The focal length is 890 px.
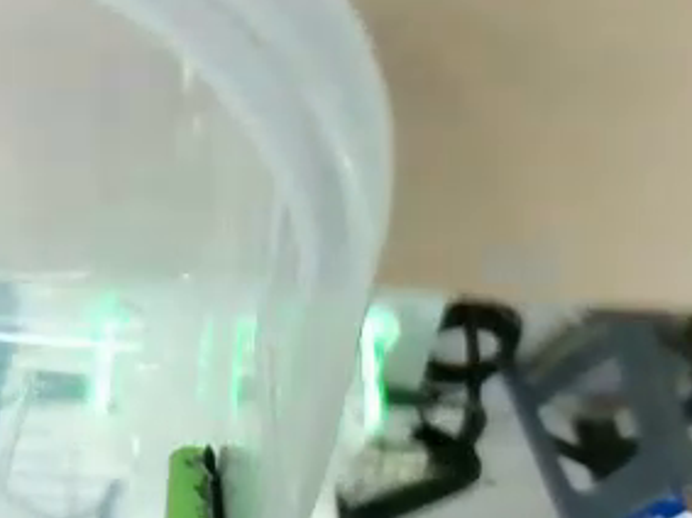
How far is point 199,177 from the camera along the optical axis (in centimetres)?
25.6

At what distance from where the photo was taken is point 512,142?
0.917ft

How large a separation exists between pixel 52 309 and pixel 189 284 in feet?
0.148

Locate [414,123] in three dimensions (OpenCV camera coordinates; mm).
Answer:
(22, -42, 272)

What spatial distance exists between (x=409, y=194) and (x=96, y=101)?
0.107 m

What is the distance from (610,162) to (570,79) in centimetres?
3.7

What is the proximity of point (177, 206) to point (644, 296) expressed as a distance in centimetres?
18.4

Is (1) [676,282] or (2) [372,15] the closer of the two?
(2) [372,15]

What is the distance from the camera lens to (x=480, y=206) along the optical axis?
0.973 feet

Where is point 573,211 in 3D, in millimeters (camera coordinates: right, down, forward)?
(79, -17, 301)

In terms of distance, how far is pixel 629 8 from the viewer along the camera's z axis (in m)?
0.248

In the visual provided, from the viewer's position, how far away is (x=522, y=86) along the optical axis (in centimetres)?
26.5

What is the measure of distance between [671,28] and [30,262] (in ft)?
0.704

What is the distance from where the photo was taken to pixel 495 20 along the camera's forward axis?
249 mm

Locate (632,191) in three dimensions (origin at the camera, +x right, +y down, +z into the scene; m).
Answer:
(0.099, -0.024, 0.297)

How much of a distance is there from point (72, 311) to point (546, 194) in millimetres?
161

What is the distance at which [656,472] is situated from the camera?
1381 mm

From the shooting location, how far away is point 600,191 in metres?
0.296

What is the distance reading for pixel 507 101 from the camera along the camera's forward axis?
0.880 ft
